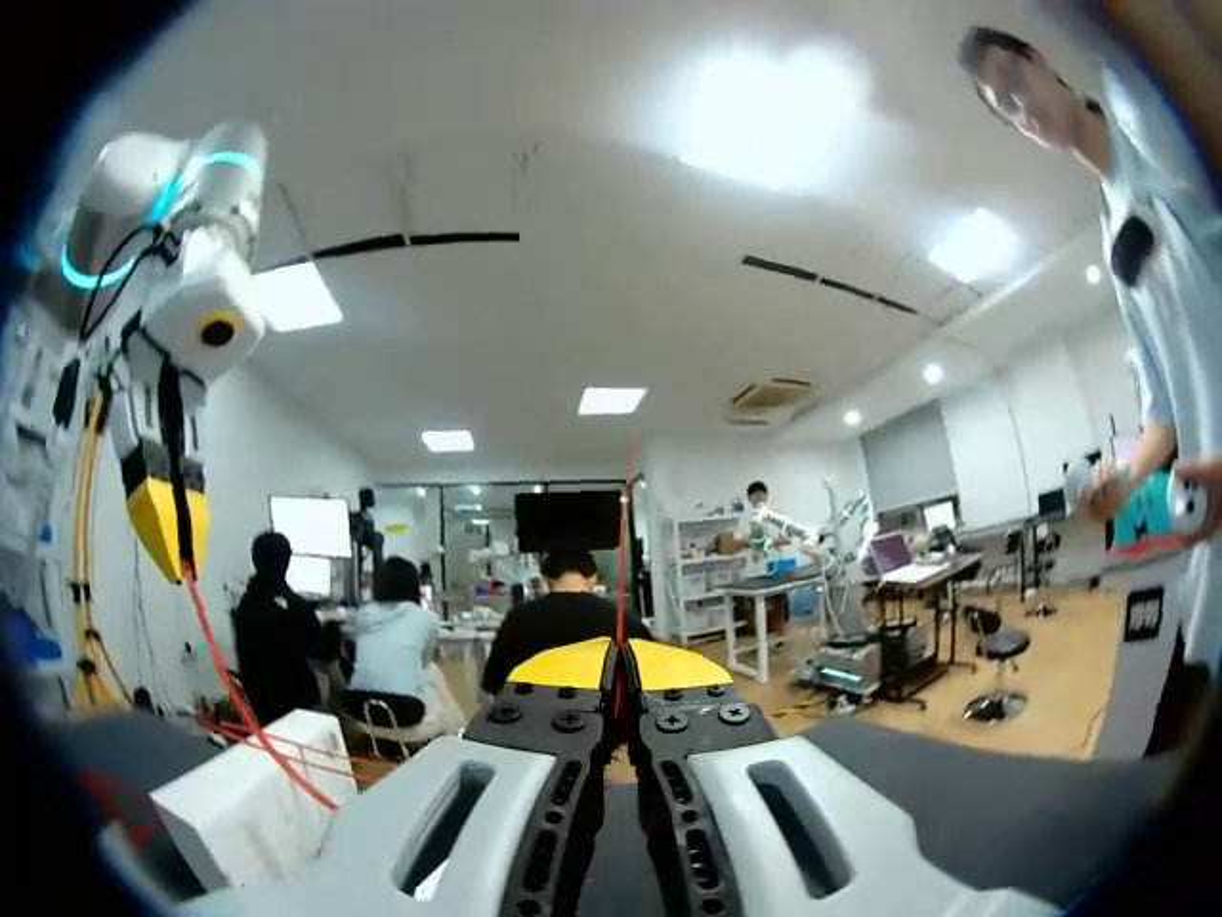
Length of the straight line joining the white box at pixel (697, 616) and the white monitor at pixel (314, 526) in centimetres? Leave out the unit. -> 403.3
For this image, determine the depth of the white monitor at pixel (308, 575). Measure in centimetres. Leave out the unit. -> 186.6
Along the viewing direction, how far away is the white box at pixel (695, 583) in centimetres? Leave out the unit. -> 461.7
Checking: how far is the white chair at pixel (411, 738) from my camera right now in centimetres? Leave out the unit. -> 100.3
